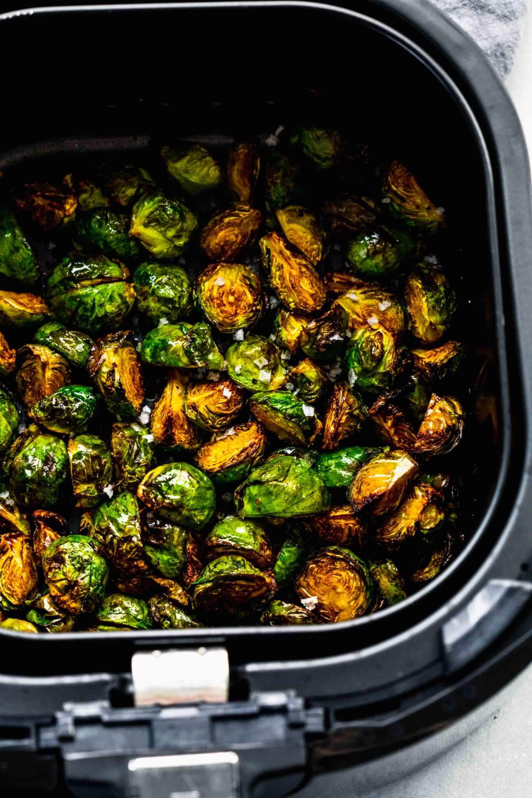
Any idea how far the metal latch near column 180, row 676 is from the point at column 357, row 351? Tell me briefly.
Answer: Somewhere around 6.8 in.
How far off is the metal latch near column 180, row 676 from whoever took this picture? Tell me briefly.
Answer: Around 15.3 in.
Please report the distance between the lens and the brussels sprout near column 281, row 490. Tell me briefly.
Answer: About 19.0 in from the camera.
